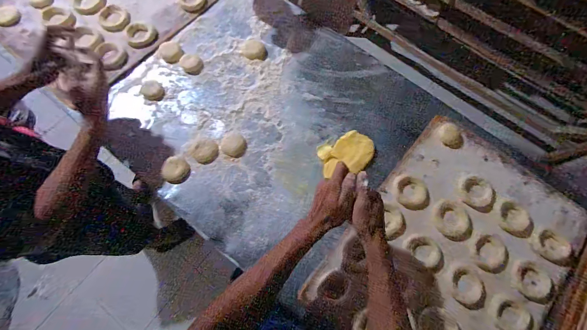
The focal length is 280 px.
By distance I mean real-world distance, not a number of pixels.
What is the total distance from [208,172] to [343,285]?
1.265 feet

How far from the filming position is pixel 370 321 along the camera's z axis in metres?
0.556

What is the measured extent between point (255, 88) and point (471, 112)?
1.423 metres

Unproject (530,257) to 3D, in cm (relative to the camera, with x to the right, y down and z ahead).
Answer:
(50.0, 19.6, 59.4)

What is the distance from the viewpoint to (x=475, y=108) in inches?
63.60

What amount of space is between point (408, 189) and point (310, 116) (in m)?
0.291

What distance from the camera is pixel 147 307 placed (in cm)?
70.5

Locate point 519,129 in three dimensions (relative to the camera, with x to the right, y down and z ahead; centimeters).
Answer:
(122.9, -19.1, 152.8)

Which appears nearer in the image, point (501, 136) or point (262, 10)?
point (262, 10)

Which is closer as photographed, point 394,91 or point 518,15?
point 394,91

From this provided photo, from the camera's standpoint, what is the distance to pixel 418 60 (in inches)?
67.55

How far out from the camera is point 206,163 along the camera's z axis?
0.655 m

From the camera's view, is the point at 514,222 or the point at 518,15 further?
the point at 518,15

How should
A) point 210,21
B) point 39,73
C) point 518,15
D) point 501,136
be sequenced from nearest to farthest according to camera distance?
1. point 39,73
2. point 210,21
3. point 518,15
4. point 501,136

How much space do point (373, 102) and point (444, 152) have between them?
8.15 inches

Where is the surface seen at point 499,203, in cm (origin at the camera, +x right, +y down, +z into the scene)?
(46.4, 8.8, 63.4)

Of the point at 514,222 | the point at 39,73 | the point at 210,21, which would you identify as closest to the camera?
the point at 39,73

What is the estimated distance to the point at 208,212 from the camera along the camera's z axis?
622 millimetres

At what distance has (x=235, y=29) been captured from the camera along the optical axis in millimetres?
784

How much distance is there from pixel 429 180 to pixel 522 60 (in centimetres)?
109.7

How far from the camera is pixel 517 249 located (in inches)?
23.61

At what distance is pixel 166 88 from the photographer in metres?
0.718

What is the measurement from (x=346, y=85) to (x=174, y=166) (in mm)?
474
